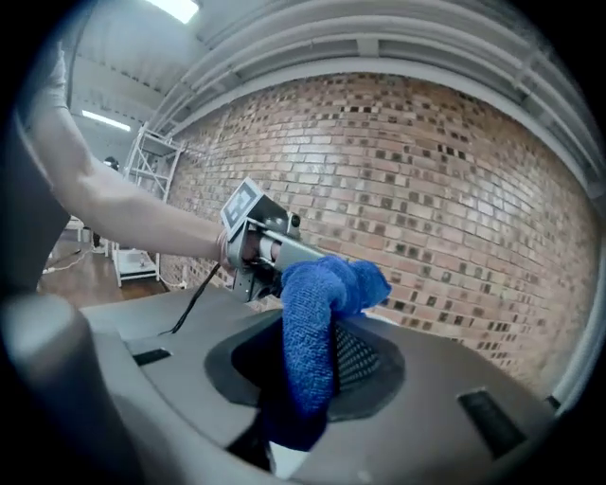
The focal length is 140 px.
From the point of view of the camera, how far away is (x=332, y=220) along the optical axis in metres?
0.677

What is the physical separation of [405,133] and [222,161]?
1320 millimetres

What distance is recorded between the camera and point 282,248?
14.5 centimetres

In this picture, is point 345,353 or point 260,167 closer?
point 345,353

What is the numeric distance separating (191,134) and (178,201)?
40.25 inches

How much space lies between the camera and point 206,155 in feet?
3.821

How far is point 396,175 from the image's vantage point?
1.855ft

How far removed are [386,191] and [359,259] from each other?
0.336 metres

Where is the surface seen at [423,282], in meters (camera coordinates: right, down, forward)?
(0.531, 0.188, 0.508)

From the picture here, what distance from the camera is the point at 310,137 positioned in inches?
28.99

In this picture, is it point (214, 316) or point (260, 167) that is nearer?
point (214, 316)

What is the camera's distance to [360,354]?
0.060 metres

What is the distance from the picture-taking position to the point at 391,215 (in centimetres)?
57.5

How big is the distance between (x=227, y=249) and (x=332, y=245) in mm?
560

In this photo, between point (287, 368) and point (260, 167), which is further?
point (260, 167)

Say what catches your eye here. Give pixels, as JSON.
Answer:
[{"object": "metal shelf", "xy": [151, 169]}]

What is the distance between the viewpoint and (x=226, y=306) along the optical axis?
0.630 meters

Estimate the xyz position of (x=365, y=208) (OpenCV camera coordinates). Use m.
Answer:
(0.282, -0.145, 0.620)
